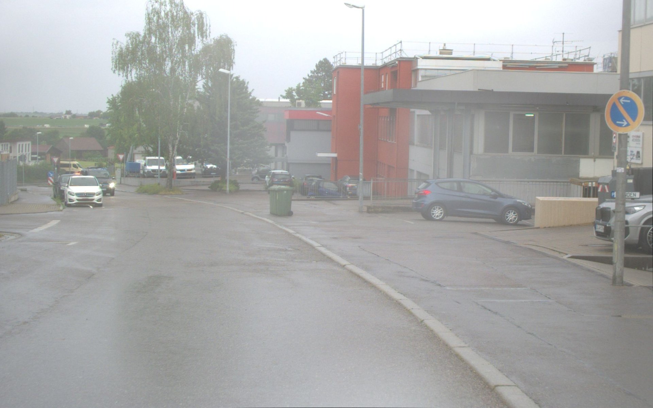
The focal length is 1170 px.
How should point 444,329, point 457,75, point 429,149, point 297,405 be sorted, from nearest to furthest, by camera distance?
point 297,405 → point 444,329 → point 457,75 → point 429,149

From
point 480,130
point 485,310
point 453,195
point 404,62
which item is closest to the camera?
point 485,310

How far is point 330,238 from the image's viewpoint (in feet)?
91.5

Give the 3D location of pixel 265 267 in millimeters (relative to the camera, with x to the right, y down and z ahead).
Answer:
(-1019, 1149, 20054)

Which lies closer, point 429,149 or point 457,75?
point 457,75

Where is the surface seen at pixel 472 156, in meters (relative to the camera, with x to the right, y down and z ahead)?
(7.11, -2.07, 55.80)

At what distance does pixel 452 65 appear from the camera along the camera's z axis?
2824 inches

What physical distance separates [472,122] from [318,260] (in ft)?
116

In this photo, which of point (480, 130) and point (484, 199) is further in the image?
point (480, 130)

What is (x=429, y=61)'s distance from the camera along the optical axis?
235ft

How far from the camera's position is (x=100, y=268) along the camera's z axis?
20.0 metres

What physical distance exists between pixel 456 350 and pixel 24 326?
4.60m

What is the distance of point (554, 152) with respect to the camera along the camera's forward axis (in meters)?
53.5

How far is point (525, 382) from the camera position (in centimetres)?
862

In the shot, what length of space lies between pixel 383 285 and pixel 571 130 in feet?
127

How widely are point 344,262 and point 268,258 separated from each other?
1903mm

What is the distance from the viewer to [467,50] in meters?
74.8

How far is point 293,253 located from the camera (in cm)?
2392

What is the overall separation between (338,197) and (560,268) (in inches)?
1812

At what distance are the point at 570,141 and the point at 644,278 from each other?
36.5 m

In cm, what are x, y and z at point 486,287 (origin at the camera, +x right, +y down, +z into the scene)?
(225, 120, 1616)

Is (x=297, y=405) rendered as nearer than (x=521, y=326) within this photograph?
Yes

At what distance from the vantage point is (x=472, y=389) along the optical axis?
28.5 feet
